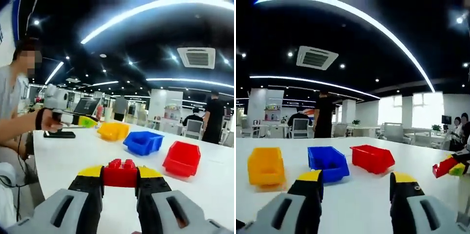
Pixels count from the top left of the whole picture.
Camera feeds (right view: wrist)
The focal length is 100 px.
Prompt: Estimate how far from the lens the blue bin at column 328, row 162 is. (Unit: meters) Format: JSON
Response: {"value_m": 0.389}

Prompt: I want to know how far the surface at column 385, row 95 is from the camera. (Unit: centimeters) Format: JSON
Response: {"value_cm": 531.3}

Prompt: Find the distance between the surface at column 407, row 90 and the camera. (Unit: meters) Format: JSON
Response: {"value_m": 4.470}

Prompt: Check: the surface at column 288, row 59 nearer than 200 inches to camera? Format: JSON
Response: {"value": true}

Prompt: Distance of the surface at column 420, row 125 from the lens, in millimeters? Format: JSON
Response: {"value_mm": 3947}

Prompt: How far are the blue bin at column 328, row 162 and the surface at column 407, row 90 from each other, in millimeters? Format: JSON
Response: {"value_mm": 5191}

